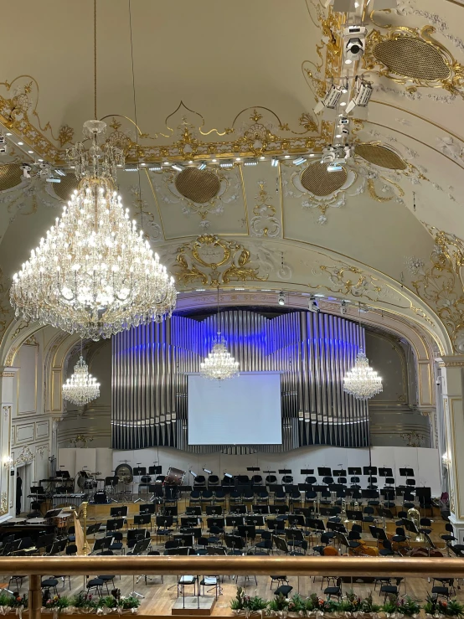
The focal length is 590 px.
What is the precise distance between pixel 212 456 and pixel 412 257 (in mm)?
11968

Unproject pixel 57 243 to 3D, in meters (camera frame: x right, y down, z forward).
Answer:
(-1.88, -0.71, 6.38)

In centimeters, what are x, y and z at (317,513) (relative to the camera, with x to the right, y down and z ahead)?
(245, 589, 1705)

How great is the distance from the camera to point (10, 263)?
1188 centimetres

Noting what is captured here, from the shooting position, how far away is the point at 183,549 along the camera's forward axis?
11.1m

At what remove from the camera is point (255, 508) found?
1524 centimetres

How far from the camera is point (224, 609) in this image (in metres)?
6.61

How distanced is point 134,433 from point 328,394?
679 cm

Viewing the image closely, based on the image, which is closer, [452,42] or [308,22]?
[452,42]

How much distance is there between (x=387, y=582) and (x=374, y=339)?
12.5 meters

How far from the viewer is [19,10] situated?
571 cm

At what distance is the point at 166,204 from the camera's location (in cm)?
1098

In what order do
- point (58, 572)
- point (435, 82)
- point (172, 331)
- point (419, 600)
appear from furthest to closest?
1. point (172, 331)
2. point (419, 600)
3. point (435, 82)
4. point (58, 572)

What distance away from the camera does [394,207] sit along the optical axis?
10.2m

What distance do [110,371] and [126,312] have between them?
1547cm

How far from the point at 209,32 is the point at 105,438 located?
57.6 feet

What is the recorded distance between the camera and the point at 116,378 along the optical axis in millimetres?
20656

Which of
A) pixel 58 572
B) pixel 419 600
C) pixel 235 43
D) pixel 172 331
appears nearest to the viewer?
pixel 58 572

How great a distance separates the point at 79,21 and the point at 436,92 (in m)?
3.63

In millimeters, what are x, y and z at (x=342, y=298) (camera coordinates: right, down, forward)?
(2513, -247, 13398)

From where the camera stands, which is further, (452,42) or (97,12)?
(97,12)

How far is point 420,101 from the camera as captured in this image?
5.99 m

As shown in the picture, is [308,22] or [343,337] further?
[343,337]
